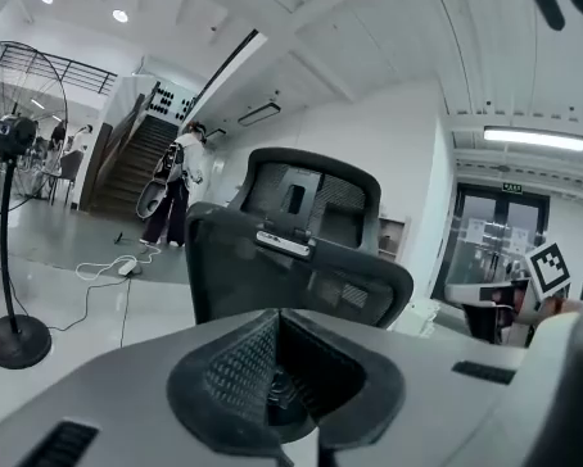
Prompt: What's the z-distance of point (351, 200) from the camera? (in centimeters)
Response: around 36.3 centimeters

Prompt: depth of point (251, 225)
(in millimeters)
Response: around 352 millimeters

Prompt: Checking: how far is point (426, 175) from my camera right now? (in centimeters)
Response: around 150.7 centimeters

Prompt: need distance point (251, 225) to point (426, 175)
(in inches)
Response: around 71.0 inches

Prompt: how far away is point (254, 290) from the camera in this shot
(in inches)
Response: around 16.7 inches

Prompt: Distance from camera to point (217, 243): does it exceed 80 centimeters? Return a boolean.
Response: false

